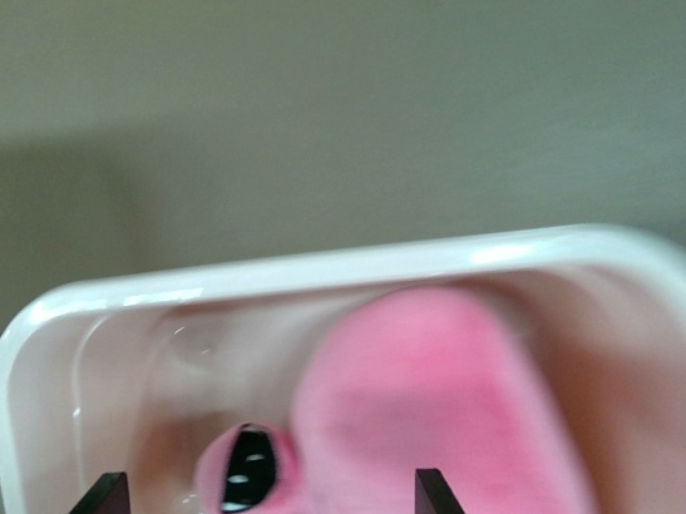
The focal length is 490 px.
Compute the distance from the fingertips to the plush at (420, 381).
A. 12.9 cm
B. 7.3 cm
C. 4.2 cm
A
